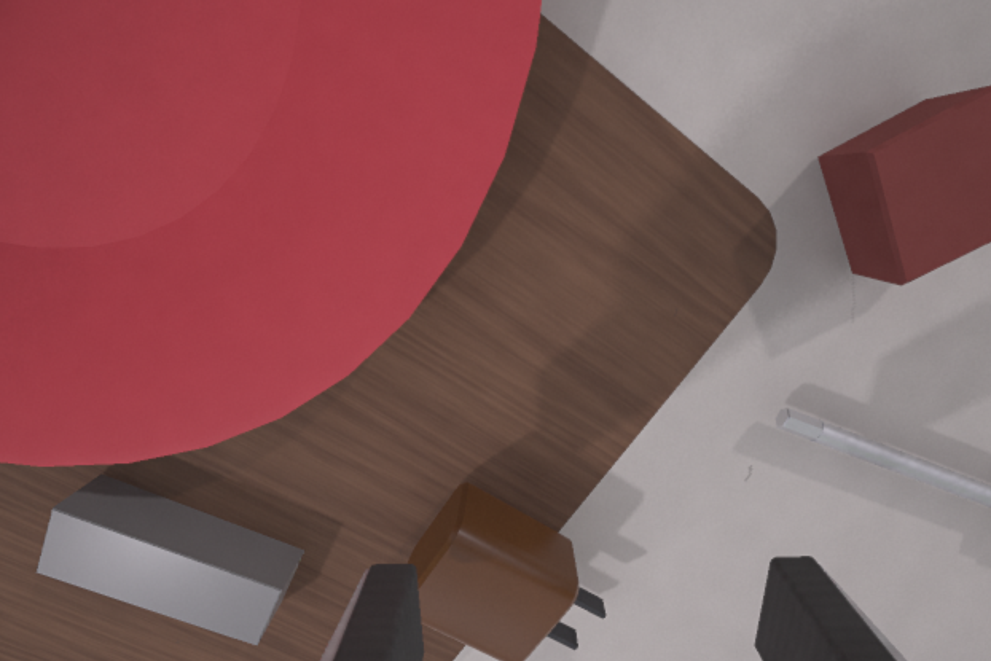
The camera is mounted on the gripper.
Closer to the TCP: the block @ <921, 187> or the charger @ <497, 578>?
Nearer: the charger
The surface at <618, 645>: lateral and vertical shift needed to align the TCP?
That's 1.6 cm to the right and 5.4 cm down.
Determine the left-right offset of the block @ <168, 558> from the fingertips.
Roughly 9.9 cm to the left for the block @ <168, 558>.
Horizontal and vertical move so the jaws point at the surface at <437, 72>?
Shift 2.8 cm to the left and 9.7 cm up.
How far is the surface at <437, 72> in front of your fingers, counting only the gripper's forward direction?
Around 2.8 cm to go.
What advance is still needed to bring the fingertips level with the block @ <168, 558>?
About 2.6 cm.
